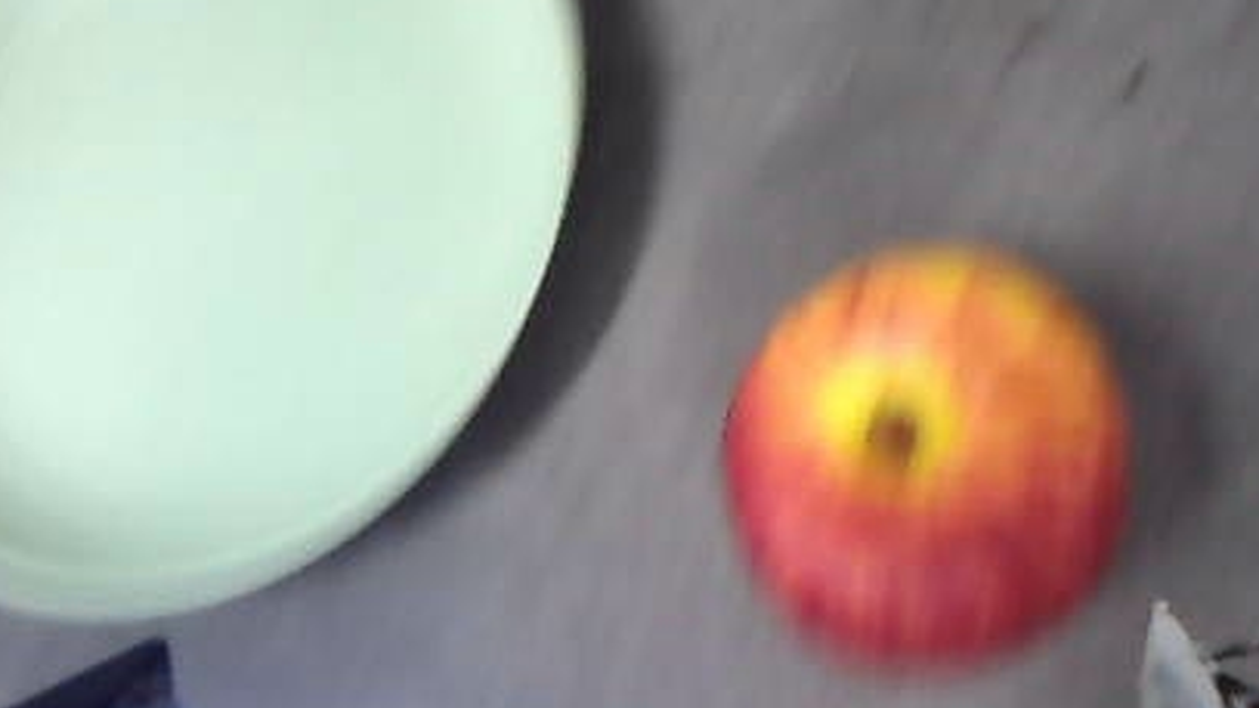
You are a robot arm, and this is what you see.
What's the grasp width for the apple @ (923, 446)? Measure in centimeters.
6.8 centimeters
